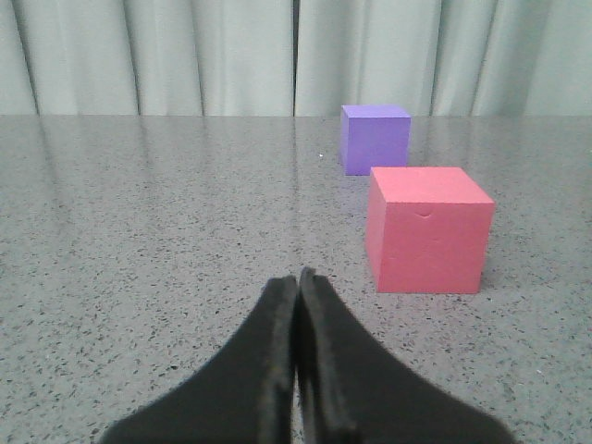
> closer to camera: the surface at [355, 18] or the surface at [9, 306]?
surface at [9, 306]
> Please report the distance between the lens and the surface at [202, 114]. (Unit: cm) Number only.
70.9
> In the actual world, the surface at [202, 114] is how far from the surface at [41, 252]? (Unit: cm) Number only.
42.9
> Which is the far one, the surface at [421, 337] or the surface at [560, 73]?
surface at [560, 73]
